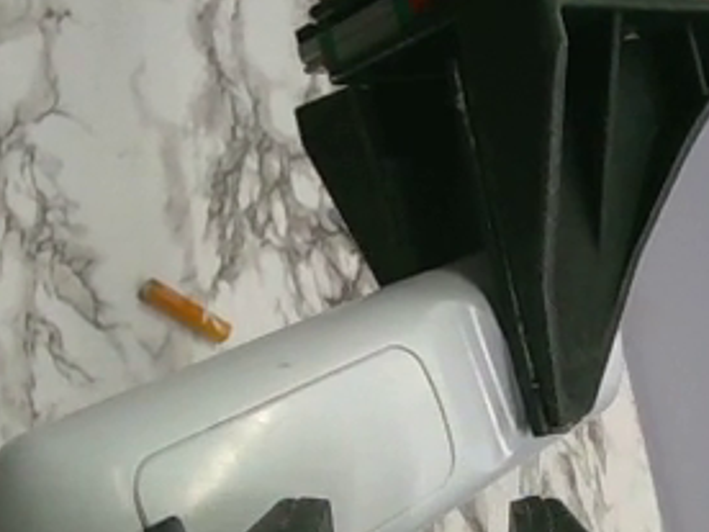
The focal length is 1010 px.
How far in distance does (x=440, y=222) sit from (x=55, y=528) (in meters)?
0.111

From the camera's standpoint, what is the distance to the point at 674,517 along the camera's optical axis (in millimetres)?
743

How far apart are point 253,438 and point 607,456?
23.30 inches

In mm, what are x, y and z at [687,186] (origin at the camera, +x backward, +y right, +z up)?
(-791, 264, 63)

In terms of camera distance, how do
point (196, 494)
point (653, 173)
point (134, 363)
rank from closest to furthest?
point (196, 494), point (653, 173), point (134, 363)

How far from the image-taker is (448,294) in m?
0.194

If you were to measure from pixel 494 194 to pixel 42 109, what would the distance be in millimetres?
293

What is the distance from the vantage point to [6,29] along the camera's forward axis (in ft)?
1.444

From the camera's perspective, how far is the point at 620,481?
0.706m

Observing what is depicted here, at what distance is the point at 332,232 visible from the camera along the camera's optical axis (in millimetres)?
557

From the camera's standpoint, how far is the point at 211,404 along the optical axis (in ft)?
0.516

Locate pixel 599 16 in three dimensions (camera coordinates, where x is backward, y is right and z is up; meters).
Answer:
(-0.194, 0.047, 0.047)

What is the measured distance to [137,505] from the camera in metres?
0.143

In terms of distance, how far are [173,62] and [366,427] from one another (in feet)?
1.222

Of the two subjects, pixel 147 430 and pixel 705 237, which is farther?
pixel 705 237

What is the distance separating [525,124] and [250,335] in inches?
12.09

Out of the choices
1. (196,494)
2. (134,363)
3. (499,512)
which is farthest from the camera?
(499,512)

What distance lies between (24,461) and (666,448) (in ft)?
2.259

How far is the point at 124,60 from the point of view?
0.485 meters

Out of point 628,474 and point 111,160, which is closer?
point 111,160

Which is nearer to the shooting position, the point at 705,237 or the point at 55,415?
the point at 55,415

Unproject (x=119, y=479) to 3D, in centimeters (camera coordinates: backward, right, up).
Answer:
(-14.3, -3.3, -3.0)

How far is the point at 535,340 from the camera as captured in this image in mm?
192
